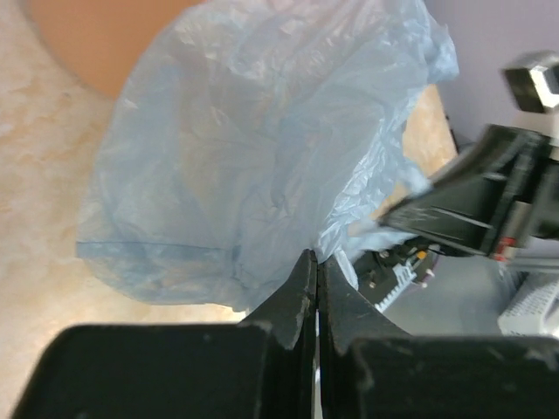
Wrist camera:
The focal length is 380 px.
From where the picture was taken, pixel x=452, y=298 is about 69.6 cm away.
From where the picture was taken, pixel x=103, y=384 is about 3.2 cm away.
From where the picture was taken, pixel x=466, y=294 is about 72.4 cm away.
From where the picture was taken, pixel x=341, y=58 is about 16.3 cm away.
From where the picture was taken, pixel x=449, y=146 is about 73.1 cm away.
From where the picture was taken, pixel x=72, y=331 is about 3.6 cm away.
